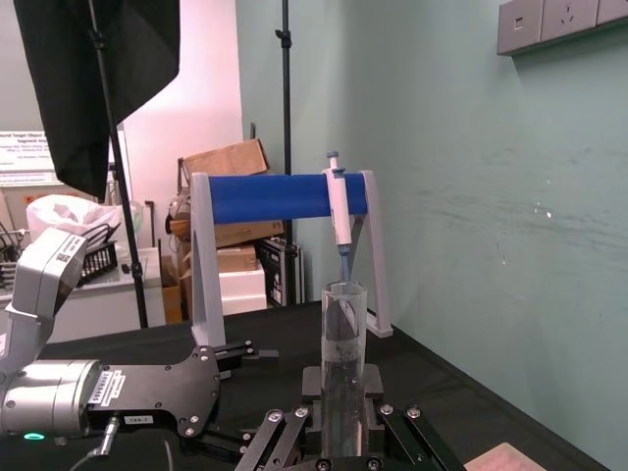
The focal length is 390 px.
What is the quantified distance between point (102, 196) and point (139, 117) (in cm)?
153.9

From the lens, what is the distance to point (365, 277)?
1.28 m

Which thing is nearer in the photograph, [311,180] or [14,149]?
[311,180]

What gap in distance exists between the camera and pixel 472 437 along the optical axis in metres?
0.42

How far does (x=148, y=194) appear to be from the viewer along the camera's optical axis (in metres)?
2.52

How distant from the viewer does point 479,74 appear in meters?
0.81

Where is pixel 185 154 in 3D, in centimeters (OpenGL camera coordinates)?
(-87.3, 57.7, -255.0)

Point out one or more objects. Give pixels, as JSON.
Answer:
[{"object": "long clear test tube", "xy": [343, 354]}]

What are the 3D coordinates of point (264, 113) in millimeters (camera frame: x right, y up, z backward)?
(-296, 712, -2138)

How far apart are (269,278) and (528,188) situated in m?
1.31

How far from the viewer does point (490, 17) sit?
0.77 metres

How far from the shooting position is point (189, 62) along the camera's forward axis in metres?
2.44

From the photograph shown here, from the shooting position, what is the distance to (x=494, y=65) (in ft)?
2.53

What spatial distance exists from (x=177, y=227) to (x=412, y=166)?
144.7 cm

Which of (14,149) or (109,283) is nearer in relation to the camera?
(109,283)

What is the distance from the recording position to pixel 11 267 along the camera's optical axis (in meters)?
1.11

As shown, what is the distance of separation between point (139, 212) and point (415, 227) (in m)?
0.93

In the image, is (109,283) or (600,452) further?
(109,283)
